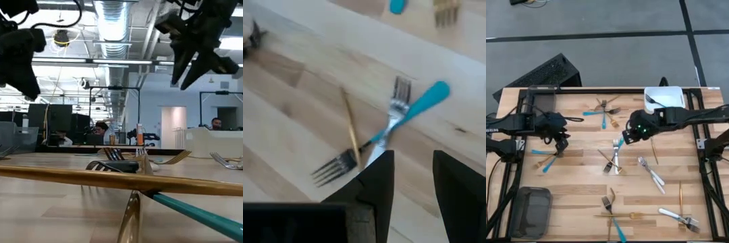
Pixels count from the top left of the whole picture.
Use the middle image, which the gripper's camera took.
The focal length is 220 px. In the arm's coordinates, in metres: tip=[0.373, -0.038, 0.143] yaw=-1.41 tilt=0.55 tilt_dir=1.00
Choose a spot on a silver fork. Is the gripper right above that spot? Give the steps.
Silver fork: pixel (393, 111)
Spot straight below the gripper: (458, 139)
Offset right in the image ~ -0.075 m
Offset up in the image ~ 0.032 m
Image right, in the arm's axes = (cos(yaw), sin(yaw)) = (cos(-1.41), sin(-1.41)) = (0.160, -0.987)
Image up, in the arm's axes = (-sin(yaw), cos(yaw)) = (0.987, 0.160)
Move = offset right * image right + offset up * image up = -0.075 * (0.160, -0.987) + 0.032 * (0.987, 0.160) = (0.020, 0.079) m
Goal = tip + move = (0.373, -0.038) + (0.020, 0.079) = (0.393, 0.041) m
Length of the move = sqrt(0.020**2 + 0.079**2) = 0.081 m
Lined up (within 0.02 m)? 0.081 >= 0.02, so no
